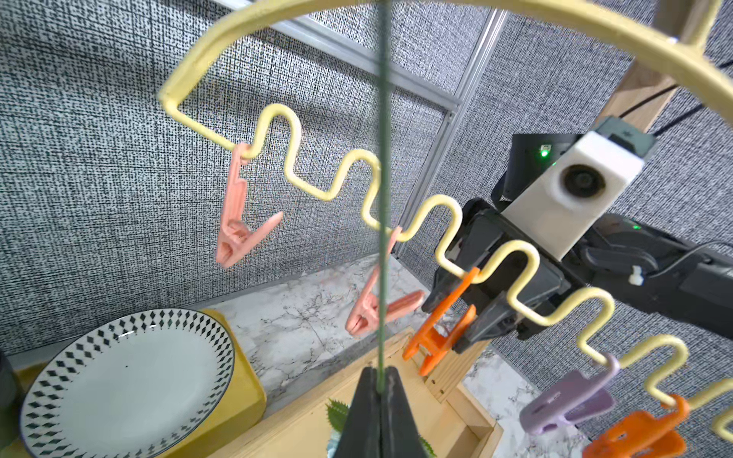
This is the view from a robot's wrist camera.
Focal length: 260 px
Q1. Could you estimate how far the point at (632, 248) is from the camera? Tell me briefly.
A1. Looks like 0.215 m.

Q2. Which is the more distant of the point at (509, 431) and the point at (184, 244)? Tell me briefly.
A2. The point at (509, 431).

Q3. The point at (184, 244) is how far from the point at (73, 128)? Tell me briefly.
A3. roughly 0.197 m

